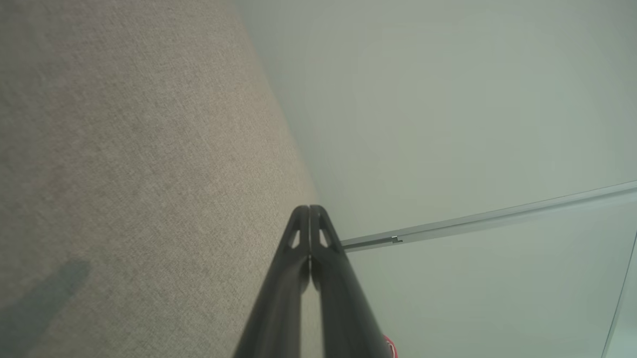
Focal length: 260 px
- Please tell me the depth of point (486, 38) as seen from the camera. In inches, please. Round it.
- Approximately 22 inches
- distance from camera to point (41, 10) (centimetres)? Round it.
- Approximately 13 centimetres
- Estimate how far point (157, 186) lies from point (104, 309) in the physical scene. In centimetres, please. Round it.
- Approximately 8 centimetres
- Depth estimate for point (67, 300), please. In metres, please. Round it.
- Approximately 0.11 metres
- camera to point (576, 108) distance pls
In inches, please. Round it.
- Approximately 22 inches
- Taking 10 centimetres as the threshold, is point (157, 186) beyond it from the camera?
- Yes
